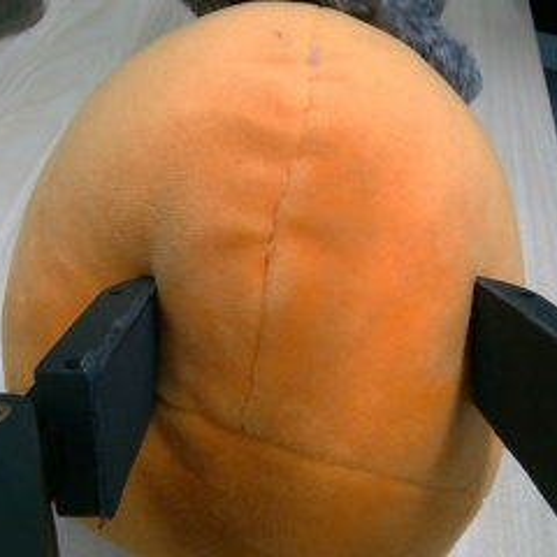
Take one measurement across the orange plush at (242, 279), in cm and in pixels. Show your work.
True span ≈ 10.4 cm
Edges: (10, 279), (518, 279)
Span in the image = 518 - 10 = 508 px
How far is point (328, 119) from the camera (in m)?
0.084
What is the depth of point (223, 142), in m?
0.085
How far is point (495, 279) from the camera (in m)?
0.094
